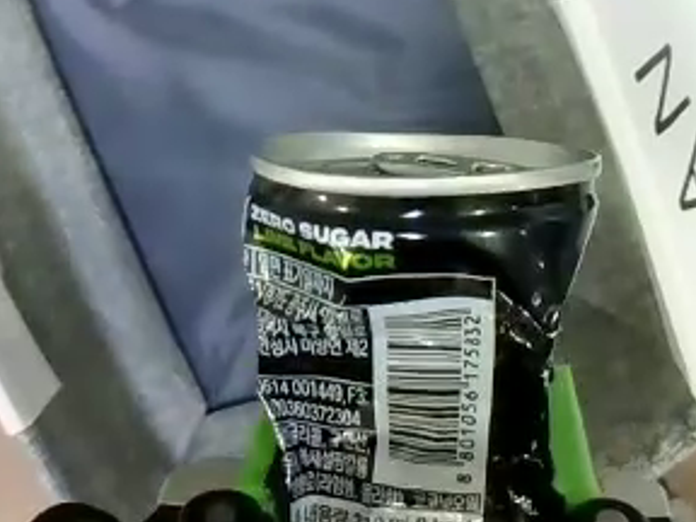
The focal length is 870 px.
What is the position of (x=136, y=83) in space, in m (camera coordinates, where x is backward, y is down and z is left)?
(-0.315, -0.066, 0.079)

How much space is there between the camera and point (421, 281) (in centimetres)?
11.4

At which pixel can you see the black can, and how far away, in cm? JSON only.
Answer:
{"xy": [409, 409], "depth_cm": 11.8}

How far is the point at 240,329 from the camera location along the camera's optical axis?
0.33m

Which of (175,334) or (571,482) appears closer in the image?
(571,482)

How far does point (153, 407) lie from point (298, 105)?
128 millimetres

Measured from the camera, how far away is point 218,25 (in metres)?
0.31

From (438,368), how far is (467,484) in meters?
0.02

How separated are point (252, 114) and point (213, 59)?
0.083ft

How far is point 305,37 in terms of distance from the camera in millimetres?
306

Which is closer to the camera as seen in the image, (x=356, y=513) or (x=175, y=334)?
(x=356, y=513)

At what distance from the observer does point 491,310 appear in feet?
0.38

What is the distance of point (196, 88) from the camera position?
12.40 inches

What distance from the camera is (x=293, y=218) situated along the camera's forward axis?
0.12 m

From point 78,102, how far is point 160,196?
48 millimetres

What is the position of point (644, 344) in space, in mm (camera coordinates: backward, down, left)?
(-263, 27, -93)

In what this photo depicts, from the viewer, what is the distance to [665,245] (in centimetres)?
22.8
